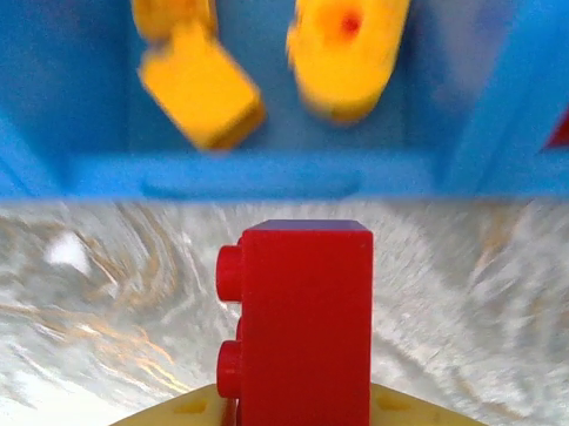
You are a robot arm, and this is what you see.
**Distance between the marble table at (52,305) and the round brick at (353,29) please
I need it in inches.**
About 7.2 in

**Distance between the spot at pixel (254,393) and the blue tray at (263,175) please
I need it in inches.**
About 4.0 in

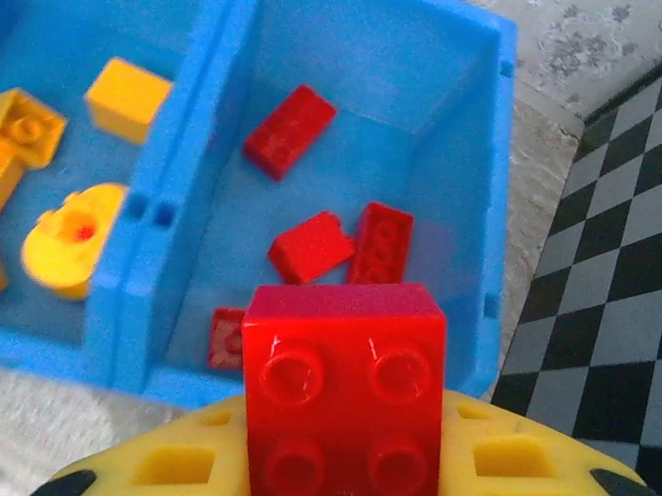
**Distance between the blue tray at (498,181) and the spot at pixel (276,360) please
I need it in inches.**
About 7.7 in

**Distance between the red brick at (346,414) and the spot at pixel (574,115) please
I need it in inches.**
About 17.2 in

